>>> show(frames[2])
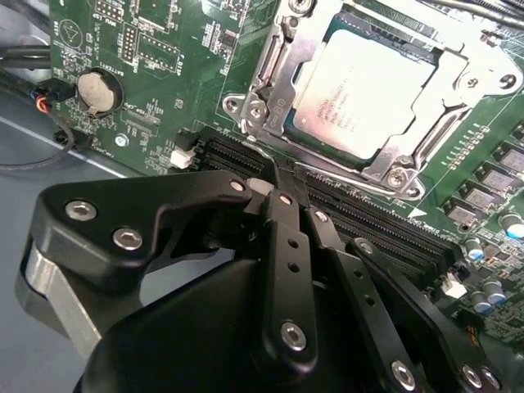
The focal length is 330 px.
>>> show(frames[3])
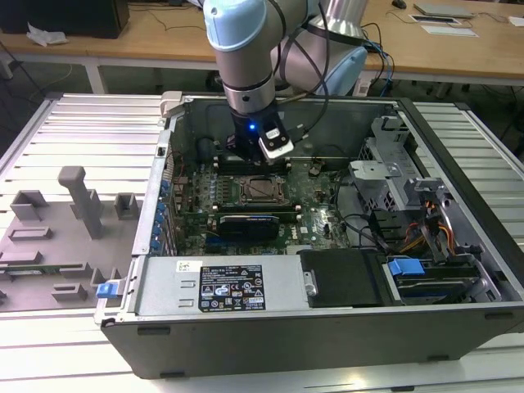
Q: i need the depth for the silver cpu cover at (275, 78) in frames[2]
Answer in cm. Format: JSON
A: {"value_cm": 13.3}
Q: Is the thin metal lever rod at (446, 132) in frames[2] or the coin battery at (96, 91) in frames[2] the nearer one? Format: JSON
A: {"value": "thin metal lever rod"}
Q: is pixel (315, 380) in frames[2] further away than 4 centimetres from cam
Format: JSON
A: {"value": true}
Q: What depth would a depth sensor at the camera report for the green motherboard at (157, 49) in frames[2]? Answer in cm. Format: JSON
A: {"value_cm": 14.6}
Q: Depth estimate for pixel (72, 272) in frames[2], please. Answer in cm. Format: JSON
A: {"value_cm": 6.7}
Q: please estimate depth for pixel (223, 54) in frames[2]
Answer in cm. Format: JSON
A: {"value_cm": 14.0}
